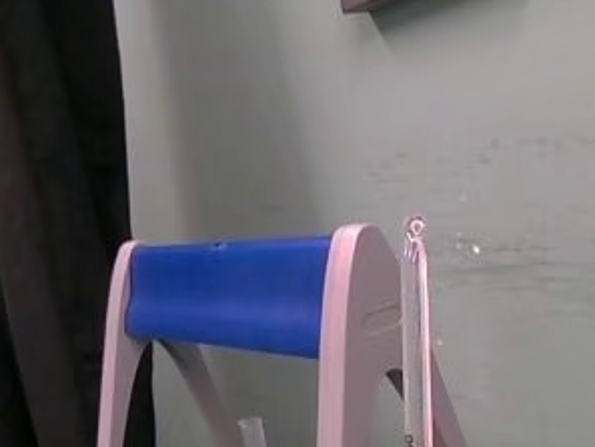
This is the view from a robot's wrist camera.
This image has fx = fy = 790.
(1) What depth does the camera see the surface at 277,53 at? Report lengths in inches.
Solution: Roughly 43 inches
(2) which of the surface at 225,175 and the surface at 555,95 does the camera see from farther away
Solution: The surface at 225,175
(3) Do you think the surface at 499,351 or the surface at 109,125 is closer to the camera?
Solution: The surface at 499,351
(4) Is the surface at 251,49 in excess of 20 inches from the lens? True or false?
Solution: True
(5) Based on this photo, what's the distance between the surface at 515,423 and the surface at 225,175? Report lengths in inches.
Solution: Roughly 25 inches
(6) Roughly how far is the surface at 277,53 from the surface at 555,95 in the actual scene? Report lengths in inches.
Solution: Roughly 18 inches
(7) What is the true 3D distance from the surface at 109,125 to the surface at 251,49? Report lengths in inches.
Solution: Roughly 11 inches
